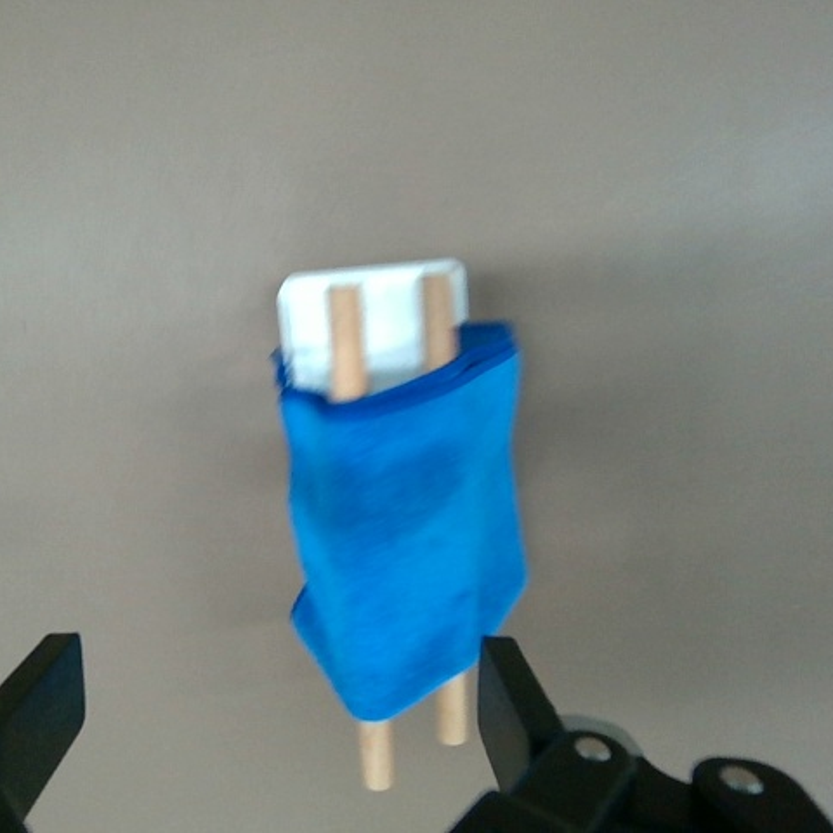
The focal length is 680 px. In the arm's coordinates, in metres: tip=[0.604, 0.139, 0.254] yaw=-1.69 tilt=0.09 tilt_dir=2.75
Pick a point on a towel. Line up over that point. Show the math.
Towel: pixel (405, 507)
Going straight down, the gripper lands at: (307, 508)
Gap right in the picture ≈ 0.042 m
Gap up in the picture ≈ 0.002 m
Picture right, in the arm's axes = (cos(yaw), sin(yaw)) = (cos(-1.69), sin(-1.69)) = (-0.119, -0.993)
Picture up, in the arm's axes = (-sin(yaw), cos(yaw)) = (0.993, -0.119)
Move = gap right × picture right + gap up × picture up = 0.042 × (-0.119, -0.993) + 0.002 × (0.993, -0.119) = (-0.003, -0.042) m
Goal = tip + move = (0.604, 0.139) + (-0.003, -0.042) = (0.601, 0.097) m
Distance to move = √((-0.003)² + (-0.042)²) = 0.042 m
Lined up before the move (within 0.02 m)? 0.042 ≥ 0.02, so no
